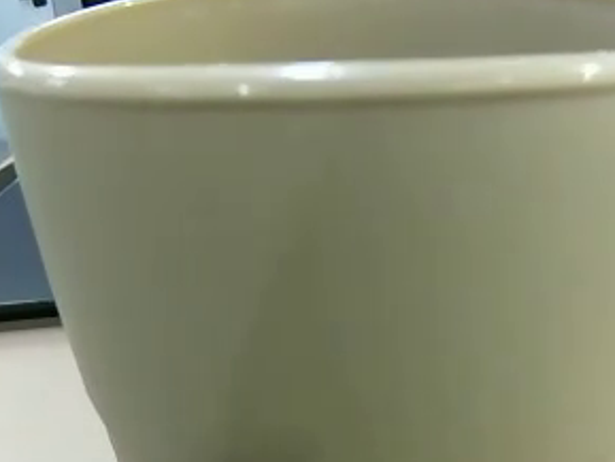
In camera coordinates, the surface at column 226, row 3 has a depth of 11.2 centimeters.
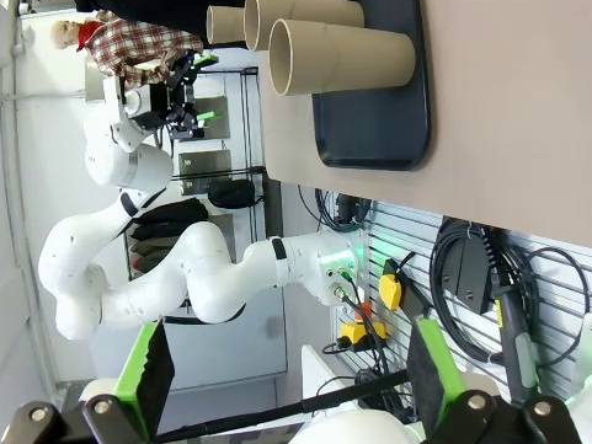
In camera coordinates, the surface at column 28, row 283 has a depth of 380.1 centimeters.
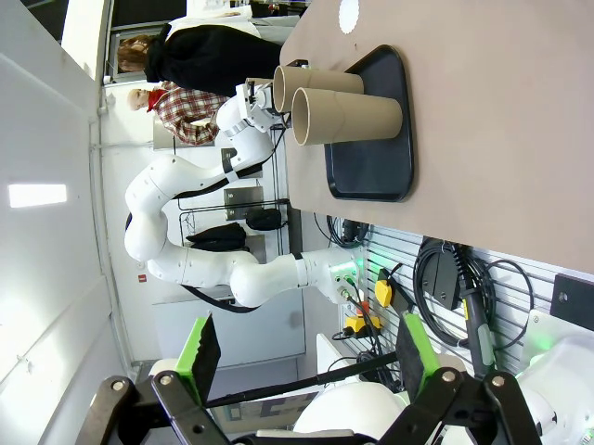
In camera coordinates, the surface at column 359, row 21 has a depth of 55.7 centimeters.
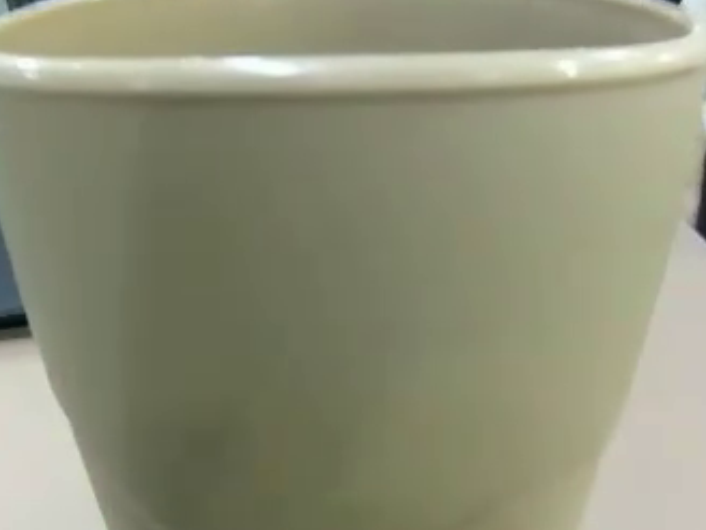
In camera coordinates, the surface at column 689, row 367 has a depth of 31.5 centimeters.
